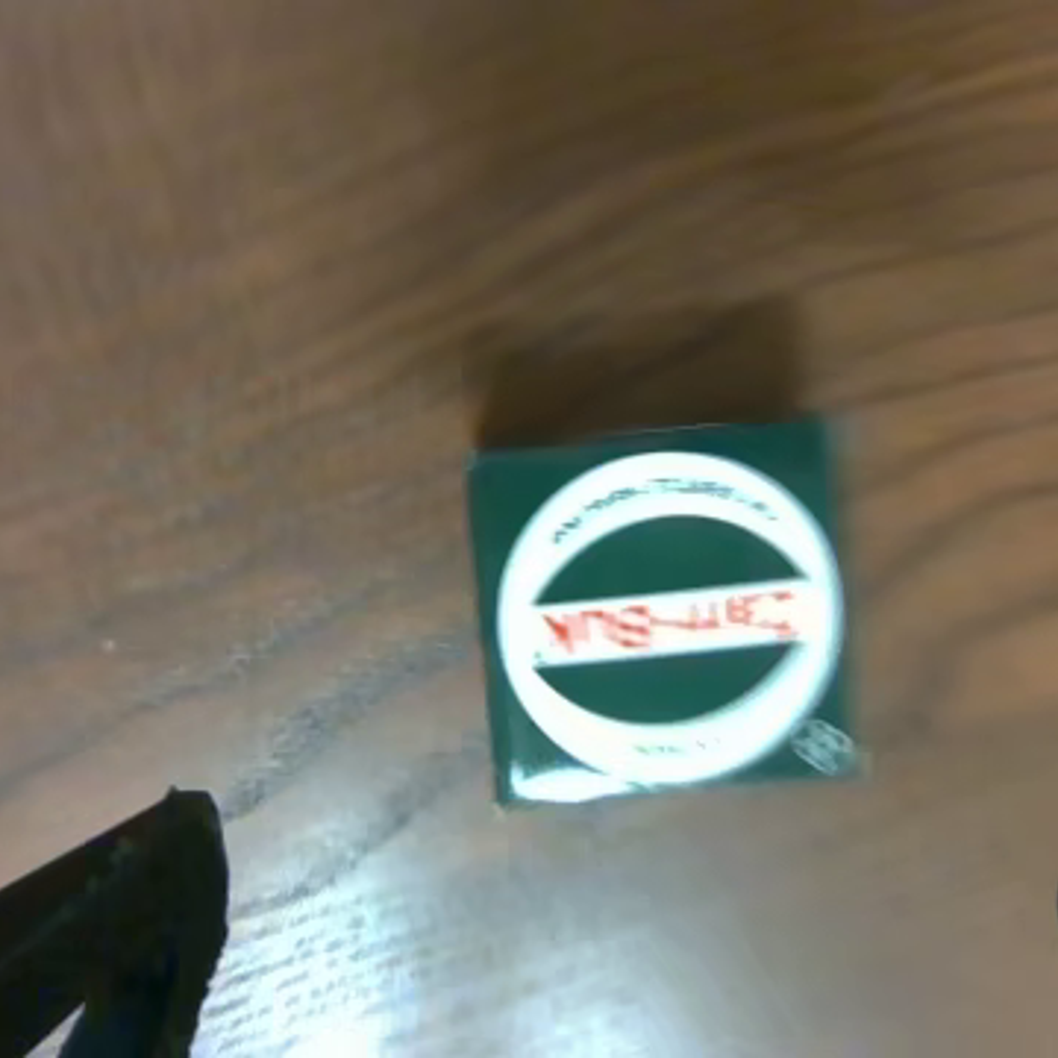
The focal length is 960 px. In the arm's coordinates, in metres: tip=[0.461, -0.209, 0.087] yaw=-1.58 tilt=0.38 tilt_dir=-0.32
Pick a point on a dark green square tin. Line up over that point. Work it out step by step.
Dark green square tin: pixel (665, 627)
Where the gripper would land: (595, 710)
Gap right in the image ~ 0.012 m
Gap up in the image ~ 0.013 m
Image right, in the arm's axes = (cos(yaw), sin(yaw)) = (cos(-1.58), sin(-1.58)) = (-0.009, -1.000)
Image up, in the arm's axes = (-sin(yaw), cos(yaw)) = (1.000, -0.009)
Move = gap right * image right + gap up * image up = 0.012 * (-0.009, -1.000) + 0.013 * (1.000, -0.009) = (0.013, -0.012) m
Target = tip + move = (0.461, -0.209) + (0.013, -0.012) = (0.474, -0.221) m
Distance to move = sqrt(0.013**2 + (-0.012)**2) = 0.018 m
Lined up before moving (within 0.02 m)? 0.018 < 0.02, so yes
